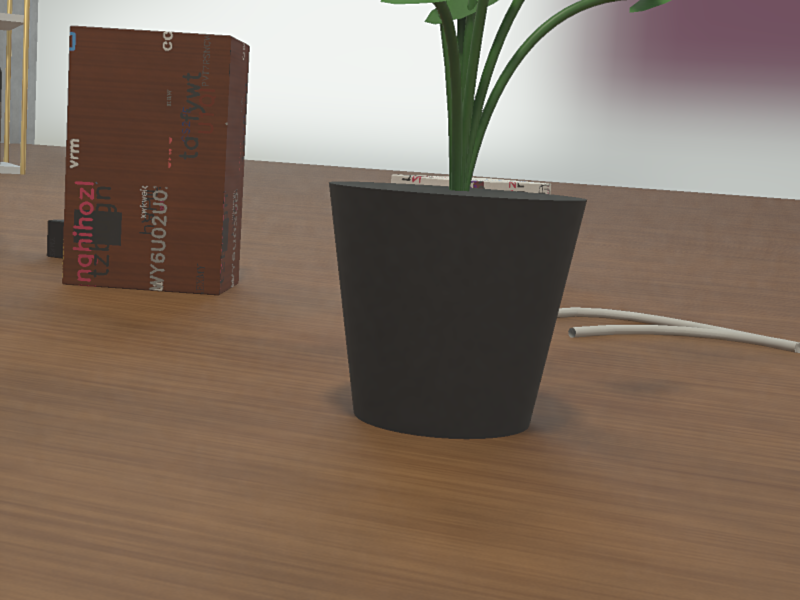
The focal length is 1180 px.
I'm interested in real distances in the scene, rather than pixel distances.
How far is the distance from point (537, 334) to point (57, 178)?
6.533 feet

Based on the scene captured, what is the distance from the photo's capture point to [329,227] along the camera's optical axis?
1420 mm

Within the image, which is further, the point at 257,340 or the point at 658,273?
the point at 658,273

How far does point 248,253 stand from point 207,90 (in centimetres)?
31.6

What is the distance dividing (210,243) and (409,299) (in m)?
0.362

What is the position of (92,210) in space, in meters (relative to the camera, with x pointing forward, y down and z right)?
(0.742, -0.056, -0.193)

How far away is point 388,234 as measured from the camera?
1.311 feet

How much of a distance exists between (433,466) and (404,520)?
58 millimetres

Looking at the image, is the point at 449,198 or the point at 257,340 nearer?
the point at 449,198

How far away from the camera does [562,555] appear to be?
0.299 metres

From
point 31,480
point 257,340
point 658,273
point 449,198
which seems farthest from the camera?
point 658,273

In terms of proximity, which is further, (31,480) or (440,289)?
(440,289)

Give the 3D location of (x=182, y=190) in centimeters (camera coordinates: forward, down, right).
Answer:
(73.8, -6.8, -13.6)

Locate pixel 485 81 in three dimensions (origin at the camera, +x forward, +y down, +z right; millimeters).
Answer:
(430, -80, 31)

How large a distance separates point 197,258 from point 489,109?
0.351m

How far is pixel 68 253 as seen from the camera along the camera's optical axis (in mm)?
746

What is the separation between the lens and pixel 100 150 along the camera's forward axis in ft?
2.419

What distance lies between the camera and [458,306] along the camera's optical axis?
0.399m

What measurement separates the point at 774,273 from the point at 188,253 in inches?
26.45

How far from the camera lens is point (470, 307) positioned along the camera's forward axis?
40.0 cm

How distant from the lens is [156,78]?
73.0 centimetres

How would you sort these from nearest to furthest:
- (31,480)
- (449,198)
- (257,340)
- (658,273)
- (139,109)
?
(31,480) < (449,198) < (257,340) < (139,109) < (658,273)

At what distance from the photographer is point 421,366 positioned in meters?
0.407
